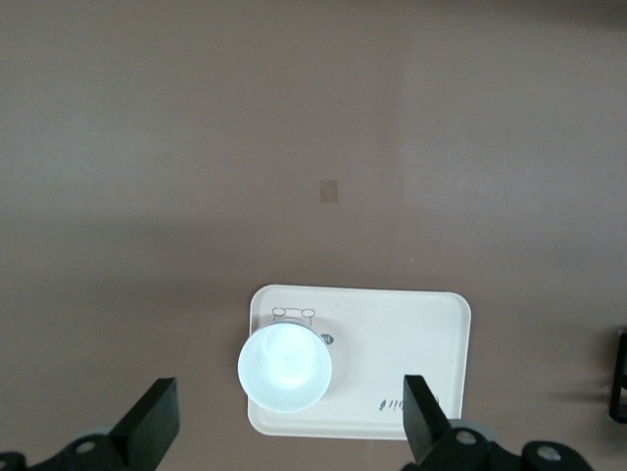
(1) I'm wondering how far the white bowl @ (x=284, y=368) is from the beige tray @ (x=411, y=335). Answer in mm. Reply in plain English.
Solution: In the real scene, the beige tray @ (x=411, y=335) and the white bowl @ (x=284, y=368) are separated by 184 millimeters, point to point.
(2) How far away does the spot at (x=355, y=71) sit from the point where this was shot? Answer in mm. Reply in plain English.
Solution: The z-distance from the camera to the spot at (x=355, y=71) is 495 millimeters.
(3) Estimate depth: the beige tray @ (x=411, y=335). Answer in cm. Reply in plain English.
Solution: The distance from the camera to the beige tray @ (x=411, y=335) is 53.4 centimeters.
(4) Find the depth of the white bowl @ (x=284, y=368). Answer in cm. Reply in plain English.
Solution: The white bowl @ (x=284, y=368) sits 52.1 centimeters from the camera.
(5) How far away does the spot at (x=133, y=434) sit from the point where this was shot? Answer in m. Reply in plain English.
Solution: The spot at (x=133, y=434) has a depth from the camera of 0.114 meters.
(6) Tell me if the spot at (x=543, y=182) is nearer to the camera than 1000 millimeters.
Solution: Yes.
